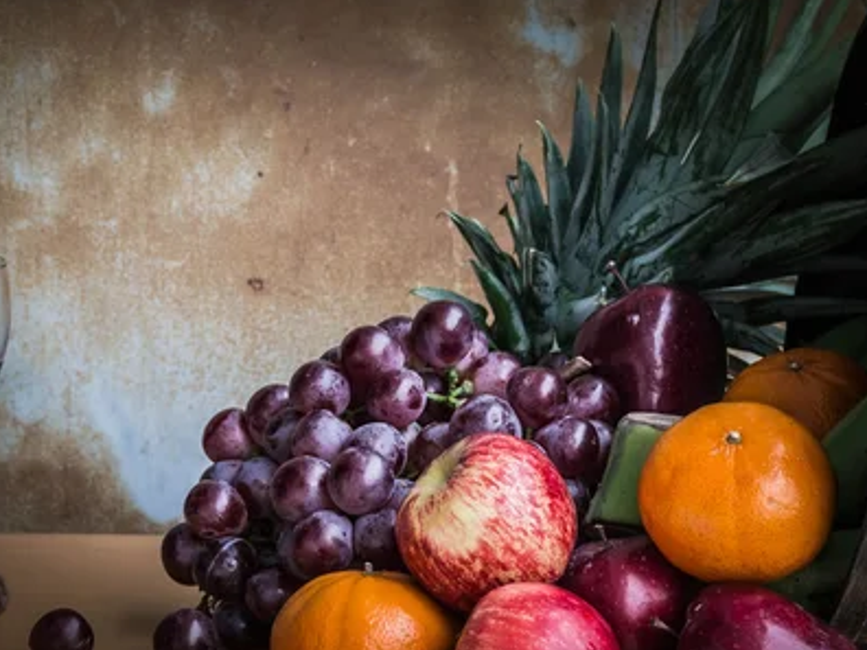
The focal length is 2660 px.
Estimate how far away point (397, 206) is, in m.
1.456
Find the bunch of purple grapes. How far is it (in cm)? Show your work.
Location: (355, 467)
Edges: (154, 637), (557, 357)
Apparent size = sqrt((557 - 154)^2 + (637 - 357)^2) = 491 px
Real size: about 21.3 cm
Depth = focal length * real size / apparent size = 2660 * 21.3 / 491 = 115.4 cm
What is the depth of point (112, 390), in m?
1.471
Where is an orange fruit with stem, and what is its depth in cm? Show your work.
Location: (738, 493)
Edges: (638, 489), (835, 497)
Apparent size = sqrt((835 - 638)^2 + (497 - 489)^2) = 197 px
Real size: about 7.7 cm
Depth = focal length * real size / apparent size = 2660 * 7.7 / 197 = 104.0 cm
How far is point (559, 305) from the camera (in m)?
1.234
